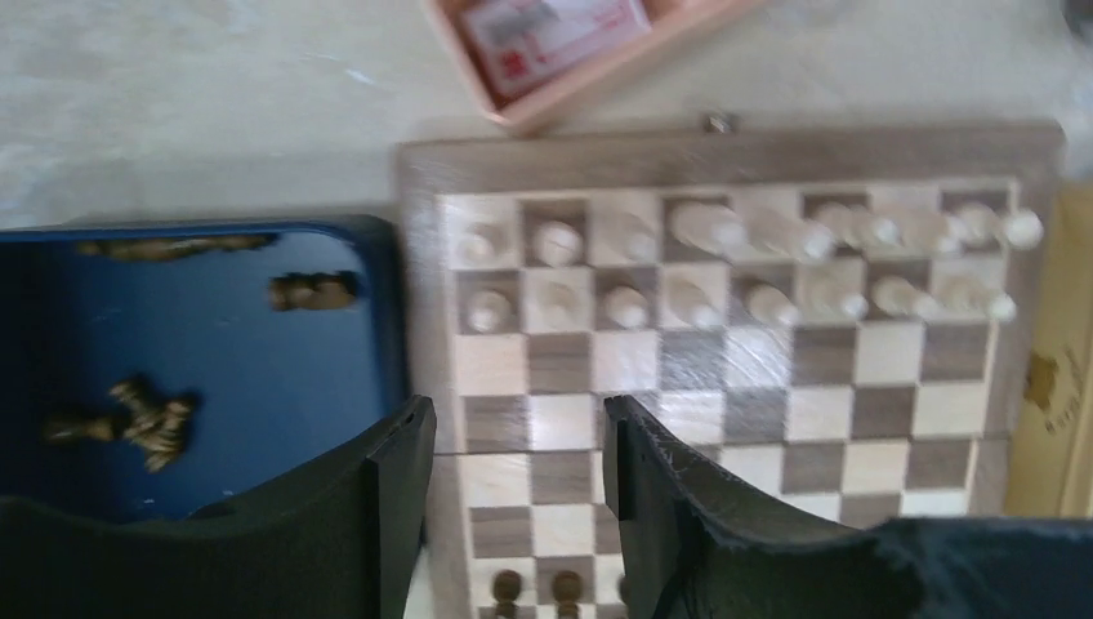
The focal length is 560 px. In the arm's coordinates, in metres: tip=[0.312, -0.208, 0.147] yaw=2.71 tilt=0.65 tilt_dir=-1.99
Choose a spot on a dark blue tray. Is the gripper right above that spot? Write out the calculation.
Dark blue tray: pixel (294, 374)
Where the gripper would land: (537, 328)
Gap right in the picture ≈ -0.125 m
Gap up in the picture ≈ -0.030 m
Picture right, in the arm's axes = (cos(yaw), sin(yaw)) = (cos(2.71), sin(2.71)) = (-0.908, 0.418)
Picture up, in the arm's axes = (-sin(yaw), cos(yaw)) = (-0.418, -0.908)
Move = gap right × picture right + gap up × picture up = -0.125 × (-0.908, 0.418) + (-0.030) × (-0.418, -0.908) = (0.126, -0.025) m
Target = tip + move = (0.312, -0.208) + (0.126, -0.025) = (0.438, -0.233) m
Length of the move = √(0.126² + (-0.025)²) = 0.128 m
Lined up (within 0.02 m)? 0.128 ≥ 0.02, so no
